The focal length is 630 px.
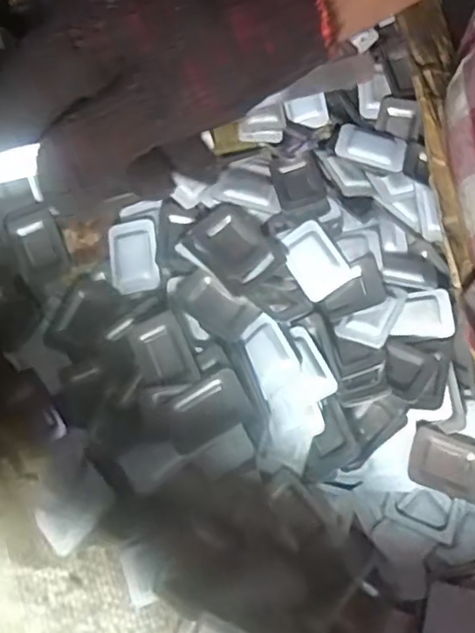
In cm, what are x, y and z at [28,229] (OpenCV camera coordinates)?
(-11.4, -5.0, 36.8)

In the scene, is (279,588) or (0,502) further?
(0,502)

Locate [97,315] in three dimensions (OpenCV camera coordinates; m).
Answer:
(-0.072, -0.002, 0.349)

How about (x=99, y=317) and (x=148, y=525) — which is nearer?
(x=148, y=525)

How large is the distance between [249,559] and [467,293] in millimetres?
163

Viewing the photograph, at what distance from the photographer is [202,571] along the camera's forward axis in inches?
11.75

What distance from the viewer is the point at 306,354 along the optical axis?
30.8 cm

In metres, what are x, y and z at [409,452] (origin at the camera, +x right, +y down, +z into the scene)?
(0.082, 0.063, 0.297)

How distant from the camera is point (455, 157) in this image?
0.965ft

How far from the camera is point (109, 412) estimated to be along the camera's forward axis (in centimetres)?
32.7

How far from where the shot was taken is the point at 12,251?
1.189 feet

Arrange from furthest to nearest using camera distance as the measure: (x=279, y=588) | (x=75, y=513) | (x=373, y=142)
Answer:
(x=373, y=142)
(x=75, y=513)
(x=279, y=588)

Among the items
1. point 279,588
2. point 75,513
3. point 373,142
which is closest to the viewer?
point 279,588

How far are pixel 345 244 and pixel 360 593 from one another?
0.168 metres

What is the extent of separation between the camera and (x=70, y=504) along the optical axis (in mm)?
321

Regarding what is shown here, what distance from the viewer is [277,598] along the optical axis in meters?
0.291

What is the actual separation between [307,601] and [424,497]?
0.228 feet

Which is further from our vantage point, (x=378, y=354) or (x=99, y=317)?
(x=99, y=317)

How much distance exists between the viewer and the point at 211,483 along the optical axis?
1.021ft

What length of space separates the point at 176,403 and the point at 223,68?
0.512ft

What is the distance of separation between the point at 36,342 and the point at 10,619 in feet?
0.414

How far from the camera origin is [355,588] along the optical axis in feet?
0.977

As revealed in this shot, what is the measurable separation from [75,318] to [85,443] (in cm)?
6.6
